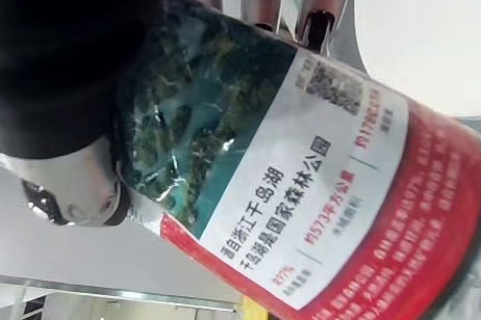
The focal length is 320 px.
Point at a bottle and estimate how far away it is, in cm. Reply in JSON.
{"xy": [386, 229], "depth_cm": 6.7}
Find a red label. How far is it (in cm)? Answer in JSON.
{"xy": [398, 277], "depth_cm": 6.7}
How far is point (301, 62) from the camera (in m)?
0.08
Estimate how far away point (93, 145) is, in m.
0.07
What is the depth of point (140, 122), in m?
0.08
